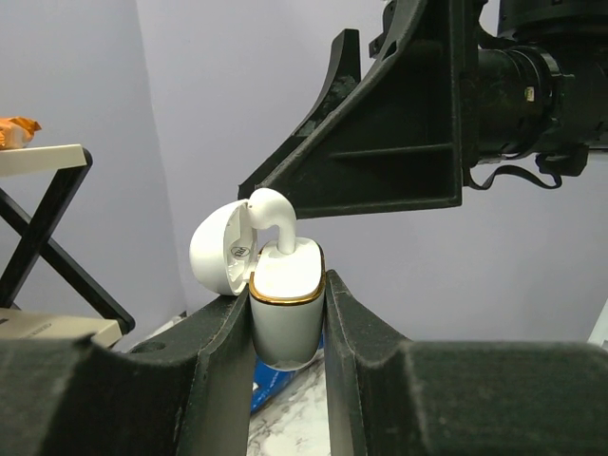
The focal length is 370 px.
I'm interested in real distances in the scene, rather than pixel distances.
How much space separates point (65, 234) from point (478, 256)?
74.3 centimetres

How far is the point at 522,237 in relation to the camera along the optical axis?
623 mm

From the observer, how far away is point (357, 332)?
0.281 ft

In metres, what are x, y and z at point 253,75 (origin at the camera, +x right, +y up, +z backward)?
(-0.105, 0.307, -0.726)

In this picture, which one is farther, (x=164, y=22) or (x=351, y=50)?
(x=164, y=22)

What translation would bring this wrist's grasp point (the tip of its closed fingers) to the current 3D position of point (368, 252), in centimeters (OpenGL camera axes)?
(12.8, -2.0, -58.7)

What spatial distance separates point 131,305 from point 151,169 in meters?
0.31

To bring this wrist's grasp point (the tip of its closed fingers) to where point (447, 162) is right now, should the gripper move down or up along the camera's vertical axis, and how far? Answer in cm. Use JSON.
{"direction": "up", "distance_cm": 4.7}

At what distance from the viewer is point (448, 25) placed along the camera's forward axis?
14.1cm

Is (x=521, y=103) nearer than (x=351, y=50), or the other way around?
(x=521, y=103)

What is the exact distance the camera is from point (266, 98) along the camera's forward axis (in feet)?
2.39

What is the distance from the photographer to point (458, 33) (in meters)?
0.14

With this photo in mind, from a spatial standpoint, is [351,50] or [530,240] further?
[530,240]

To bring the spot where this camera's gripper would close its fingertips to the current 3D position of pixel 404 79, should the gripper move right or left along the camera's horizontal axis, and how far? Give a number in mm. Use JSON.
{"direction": "right", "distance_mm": 46}

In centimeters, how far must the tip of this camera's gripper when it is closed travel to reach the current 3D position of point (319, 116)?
10.4

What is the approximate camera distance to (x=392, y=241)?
711mm

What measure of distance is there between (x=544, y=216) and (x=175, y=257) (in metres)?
0.80

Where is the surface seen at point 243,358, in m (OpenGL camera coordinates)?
(-0.018, -0.037, -0.108)

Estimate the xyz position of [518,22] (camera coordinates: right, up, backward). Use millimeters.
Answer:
(112, 112, -195)

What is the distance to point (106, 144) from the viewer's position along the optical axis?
2.402ft

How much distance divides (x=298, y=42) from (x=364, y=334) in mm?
699

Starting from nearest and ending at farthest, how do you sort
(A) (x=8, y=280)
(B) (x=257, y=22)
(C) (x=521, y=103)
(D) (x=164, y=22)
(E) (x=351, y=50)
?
(C) (x=521, y=103) → (E) (x=351, y=50) → (A) (x=8, y=280) → (B) (x=257, y=22) → (D) (x=164, y=22)

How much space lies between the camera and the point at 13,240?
1.883 feet

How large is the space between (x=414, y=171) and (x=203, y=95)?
2.379ft

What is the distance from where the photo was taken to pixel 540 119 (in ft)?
0.63

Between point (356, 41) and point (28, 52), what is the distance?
63.6 centimetres

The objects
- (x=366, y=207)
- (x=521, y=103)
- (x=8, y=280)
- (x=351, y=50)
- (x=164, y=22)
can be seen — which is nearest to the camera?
(x=366, y=207)
